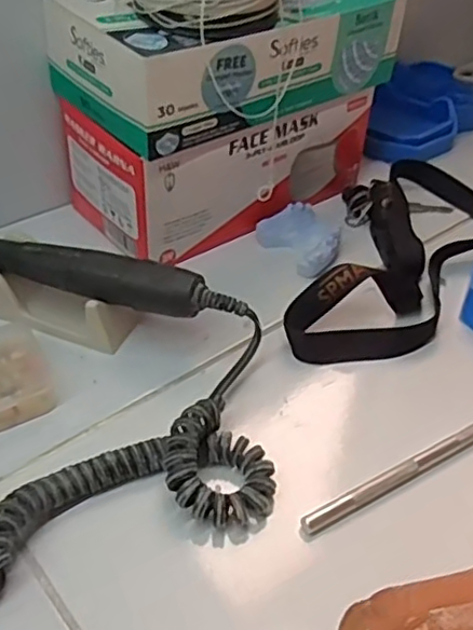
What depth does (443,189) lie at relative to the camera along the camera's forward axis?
1.736ft

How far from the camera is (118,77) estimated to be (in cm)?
36.9

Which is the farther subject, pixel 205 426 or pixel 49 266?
pixel 49 266

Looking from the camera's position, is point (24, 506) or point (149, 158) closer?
point (24, 506)

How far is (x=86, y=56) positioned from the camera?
38.2 centimetres

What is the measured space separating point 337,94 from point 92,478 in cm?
29.8

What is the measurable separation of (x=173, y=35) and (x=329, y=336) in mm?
191

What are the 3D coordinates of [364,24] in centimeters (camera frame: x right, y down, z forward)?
(8.2, -18.7, 42.9)

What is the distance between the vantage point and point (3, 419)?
0.35m

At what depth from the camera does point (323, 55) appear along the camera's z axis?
1.382 ft

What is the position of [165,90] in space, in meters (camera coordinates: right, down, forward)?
(-0.038, -0.121, 0.363)

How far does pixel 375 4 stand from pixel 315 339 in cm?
21.9

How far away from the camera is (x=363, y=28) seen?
43.0 cm

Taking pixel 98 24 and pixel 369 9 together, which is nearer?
pixel 98 24

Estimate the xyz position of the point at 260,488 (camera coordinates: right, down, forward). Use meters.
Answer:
(0.012, 0.082, 0.317)

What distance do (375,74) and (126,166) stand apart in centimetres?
19.3

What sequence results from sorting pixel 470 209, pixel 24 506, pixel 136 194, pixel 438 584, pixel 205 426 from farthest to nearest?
pixel 470 209, pixel 136 194, pixel 205 426, pixel 24 506, pixel 438 584

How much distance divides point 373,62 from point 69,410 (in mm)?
304

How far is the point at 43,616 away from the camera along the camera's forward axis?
28.1cm

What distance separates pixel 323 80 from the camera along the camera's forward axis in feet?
1.43

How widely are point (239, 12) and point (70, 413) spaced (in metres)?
0.24

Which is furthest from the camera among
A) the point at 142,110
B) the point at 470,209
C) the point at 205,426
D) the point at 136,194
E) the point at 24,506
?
the point at 470,209

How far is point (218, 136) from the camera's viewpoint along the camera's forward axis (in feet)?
1.33
